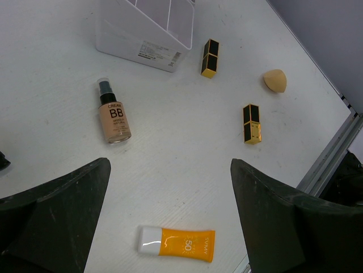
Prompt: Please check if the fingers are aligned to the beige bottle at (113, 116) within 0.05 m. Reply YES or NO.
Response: NO

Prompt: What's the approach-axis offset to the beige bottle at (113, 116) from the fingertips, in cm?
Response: Still 13.8 cm.

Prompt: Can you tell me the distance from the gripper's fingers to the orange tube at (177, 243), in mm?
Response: The fingertips are 205 mm from the orange tube at (177, 243).

